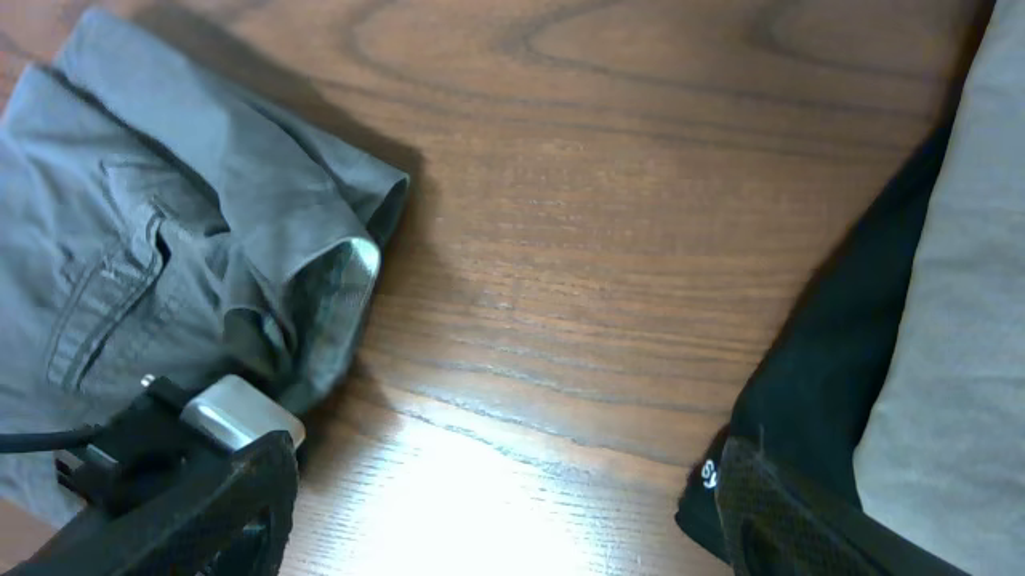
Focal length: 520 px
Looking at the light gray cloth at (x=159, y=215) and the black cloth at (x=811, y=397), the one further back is the light gray cloth.
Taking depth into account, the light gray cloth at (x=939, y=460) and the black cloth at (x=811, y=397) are 5.4 centimetres apart.
